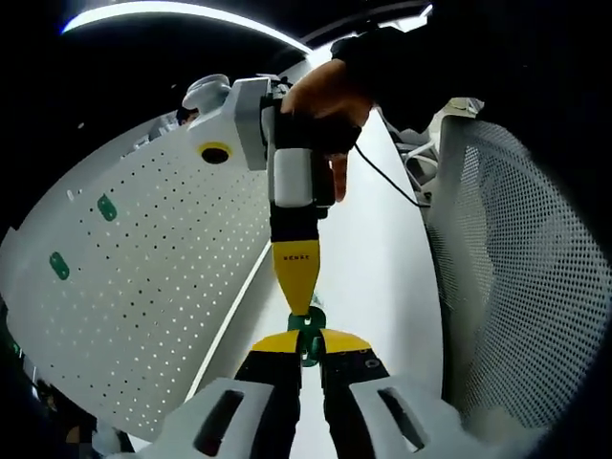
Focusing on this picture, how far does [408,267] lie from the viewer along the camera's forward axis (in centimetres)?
25.6

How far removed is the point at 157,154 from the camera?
0.285m

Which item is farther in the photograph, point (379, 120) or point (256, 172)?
point (379, 120)

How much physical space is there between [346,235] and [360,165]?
33.5cm

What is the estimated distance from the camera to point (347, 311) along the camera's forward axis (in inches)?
10.15

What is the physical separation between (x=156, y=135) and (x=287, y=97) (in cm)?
298.9

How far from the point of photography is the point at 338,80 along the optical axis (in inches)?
4.83

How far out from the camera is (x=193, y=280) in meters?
0.322

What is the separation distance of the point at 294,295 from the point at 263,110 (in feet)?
0.377

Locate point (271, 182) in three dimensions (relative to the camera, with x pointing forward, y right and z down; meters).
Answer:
(0.107, -0.020, -0.029)

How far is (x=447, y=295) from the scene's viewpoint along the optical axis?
0.668 feet

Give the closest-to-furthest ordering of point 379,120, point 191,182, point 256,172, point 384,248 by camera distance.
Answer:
point 384,248 < point 191,182 < point 256,172 < point 379,120

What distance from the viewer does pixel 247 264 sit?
1.447ft

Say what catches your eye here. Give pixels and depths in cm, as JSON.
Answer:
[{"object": "pegboard", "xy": [153, 277], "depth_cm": 25.6}, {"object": "white table", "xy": [382, 277], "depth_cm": 26.8}]

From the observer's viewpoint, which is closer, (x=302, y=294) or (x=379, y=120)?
(x=302, y=294)

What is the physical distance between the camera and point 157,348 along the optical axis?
224mm

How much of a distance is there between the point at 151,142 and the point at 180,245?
215 millimetres

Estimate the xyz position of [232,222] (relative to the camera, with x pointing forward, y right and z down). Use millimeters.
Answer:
(430, -167, -30)
